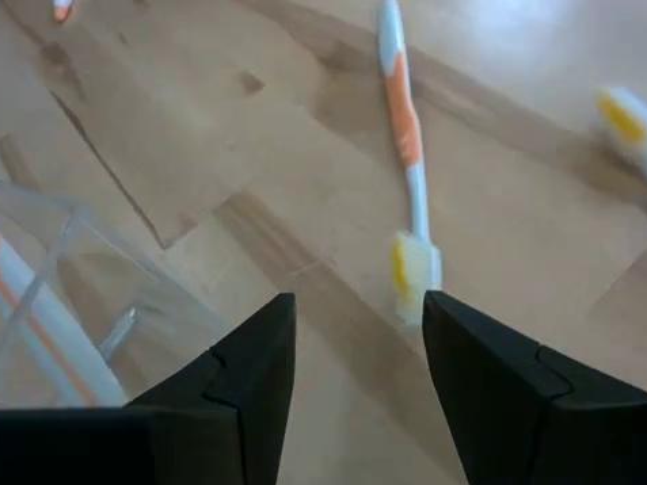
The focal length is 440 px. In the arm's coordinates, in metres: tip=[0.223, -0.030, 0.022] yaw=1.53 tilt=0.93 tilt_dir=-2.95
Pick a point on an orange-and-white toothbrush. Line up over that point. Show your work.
Orange-and-white toothbrush: at (406, 161)
Where the gripper would land: (395, 359)
Offset right in the image ≈ 0.011 m
Offset up in the image ≈ 0.079 m
Image right, in the arm's axes = (cos(yaw), sin(yaw)) = (cos(1.53), sin(1.53)) = (0.041, 0.999)
Image up, in the arm's axes = (-sin(yaw), cos(yaw)) = (-0.999, 0.041)
Move = offset right × image right + offset up × image up = 0.011 × (0.041, 0.999) + 0.079 × (-0.999, 0.041) = (-0.078, 0.014) m
New position = tip + move = (0.223, -0.030) + (-0.078, 0.014) = (0.145, -0.016) m
Length of the move = √((-0.078)² + 0.014²) = 0.079 m
Lined up already (within 0.02 m)? 0.079 ≥ 0.02, so no
